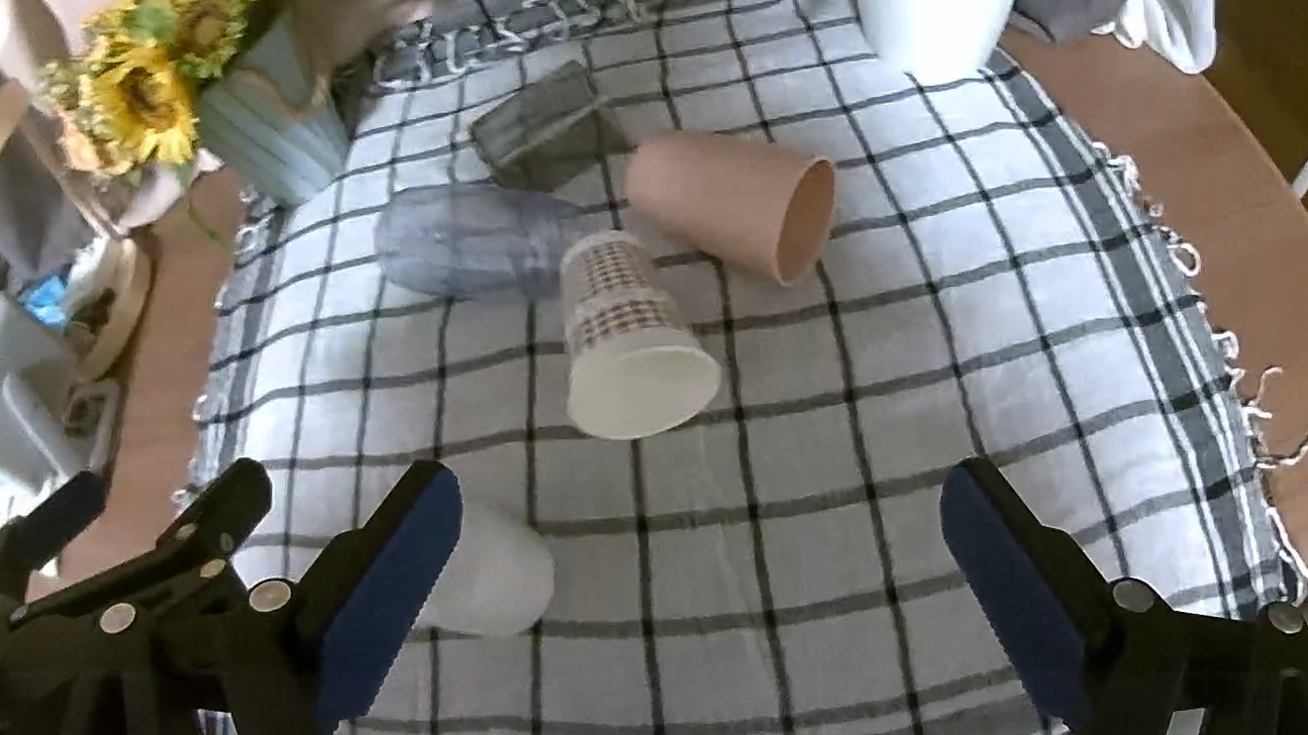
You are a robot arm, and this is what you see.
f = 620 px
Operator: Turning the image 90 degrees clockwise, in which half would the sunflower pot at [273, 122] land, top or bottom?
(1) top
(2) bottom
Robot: 1
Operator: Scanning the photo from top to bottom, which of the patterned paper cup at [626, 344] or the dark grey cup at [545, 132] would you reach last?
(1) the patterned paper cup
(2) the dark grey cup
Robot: 1
